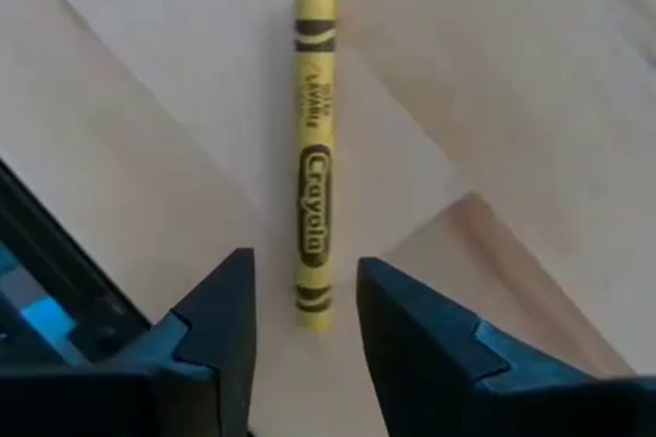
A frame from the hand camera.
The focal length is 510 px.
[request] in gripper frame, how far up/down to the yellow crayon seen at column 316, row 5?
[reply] up 54 mm
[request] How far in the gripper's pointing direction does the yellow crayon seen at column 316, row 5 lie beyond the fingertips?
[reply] 14 mm
